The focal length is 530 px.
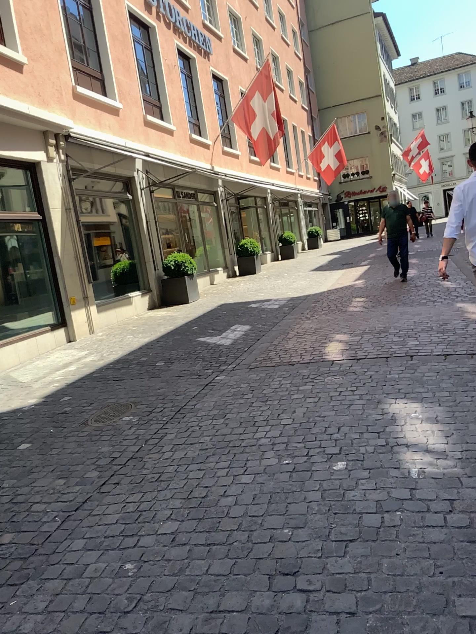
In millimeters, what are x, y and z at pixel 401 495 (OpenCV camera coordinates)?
(748, 829, 2439)

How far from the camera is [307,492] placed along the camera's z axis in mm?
2590

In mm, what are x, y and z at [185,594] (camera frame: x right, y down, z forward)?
(-199, 1050, 1993)

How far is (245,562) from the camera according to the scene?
2.12 metres

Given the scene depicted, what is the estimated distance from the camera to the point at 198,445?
11.3 feet

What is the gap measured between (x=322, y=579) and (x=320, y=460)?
1006 mm

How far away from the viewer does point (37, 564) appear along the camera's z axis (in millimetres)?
2398

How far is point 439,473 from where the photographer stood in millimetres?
2611

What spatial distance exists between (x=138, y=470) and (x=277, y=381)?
1738 mm

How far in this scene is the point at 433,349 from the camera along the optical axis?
4910 mm

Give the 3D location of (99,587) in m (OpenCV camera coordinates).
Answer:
(-0.56, 1.10, 2.14)

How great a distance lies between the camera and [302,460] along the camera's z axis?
9.70 feet

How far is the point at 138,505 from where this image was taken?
9.09ft

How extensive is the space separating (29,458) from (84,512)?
3.63ft

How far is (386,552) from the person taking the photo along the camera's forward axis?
2.05 meters

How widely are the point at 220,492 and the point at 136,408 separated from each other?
1888 millimetres
